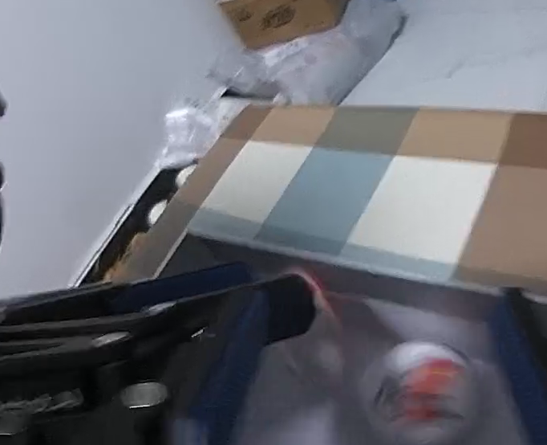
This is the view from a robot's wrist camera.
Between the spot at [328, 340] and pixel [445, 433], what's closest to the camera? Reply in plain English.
Looks like pixel [445, 433].
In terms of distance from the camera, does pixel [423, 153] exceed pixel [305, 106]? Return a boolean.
false
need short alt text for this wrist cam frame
Blurry gripper view beside a checked surface
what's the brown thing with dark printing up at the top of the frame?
It looks like a cardboard box.
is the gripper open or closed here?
It looks open, with a gap between the dark blue fingers.
